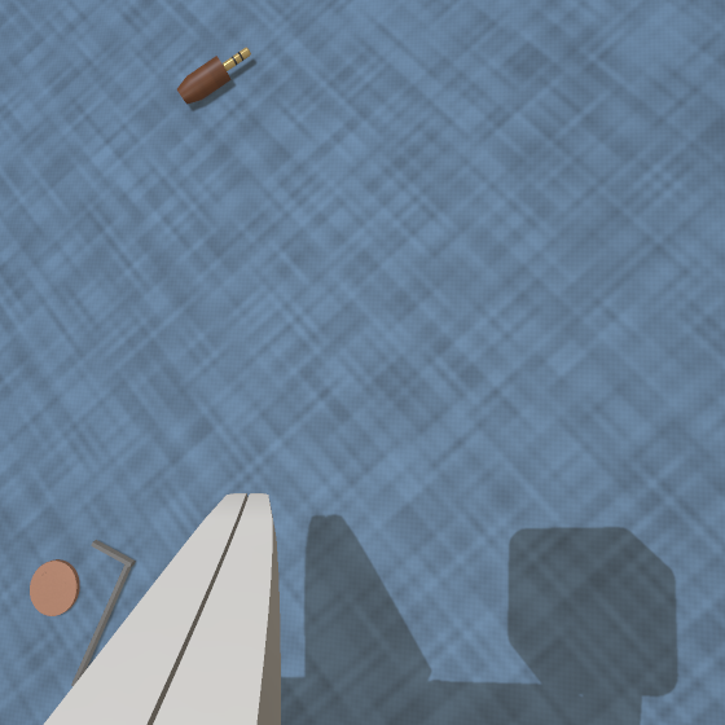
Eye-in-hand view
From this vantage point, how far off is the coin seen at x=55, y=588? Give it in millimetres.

It's about 174 millimetres away.

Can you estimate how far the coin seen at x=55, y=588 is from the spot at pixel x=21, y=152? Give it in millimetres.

Roughly 204 millimetres in a straight line.

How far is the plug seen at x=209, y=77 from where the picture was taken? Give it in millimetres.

I'd estimate 189 millimetres.

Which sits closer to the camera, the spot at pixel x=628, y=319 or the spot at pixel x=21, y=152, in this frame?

The spot at pixel x=628, y=319, by the look of it.

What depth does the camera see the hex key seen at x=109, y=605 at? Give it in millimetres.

It's about 169 millimetres away.

